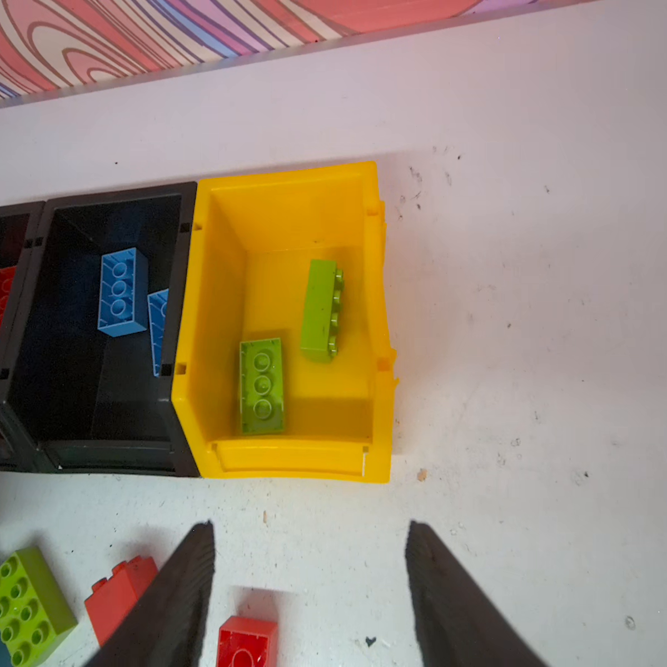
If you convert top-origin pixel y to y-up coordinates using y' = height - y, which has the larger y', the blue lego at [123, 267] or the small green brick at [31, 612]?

the blue lego

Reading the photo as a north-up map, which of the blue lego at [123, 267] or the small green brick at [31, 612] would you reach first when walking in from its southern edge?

the small green brick

